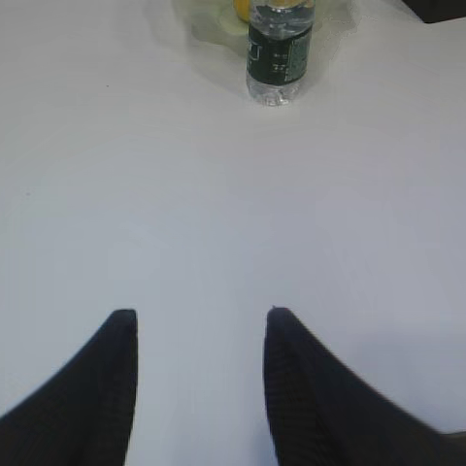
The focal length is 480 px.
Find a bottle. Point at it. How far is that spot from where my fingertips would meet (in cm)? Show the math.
Where the fingertips would meet: at (201, 342), depth ≈ 12.0 cm
Bottle: at (281, 23), depth ≈ 42.7 cm
Ahead = object depth - fingertip depth = 42.7 - 12.0 = 30.7 cm
Right of the fingertips ≈ 7.7 cm
Down from the fingertips ≈ -20.3 cm
Distance = √(ahead² + right² + down²) = √(30.7² + 7.7² + (-20.3)²) = 37.6 cm
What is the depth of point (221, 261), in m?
0.387
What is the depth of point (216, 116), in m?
0.491
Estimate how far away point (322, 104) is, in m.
0.494
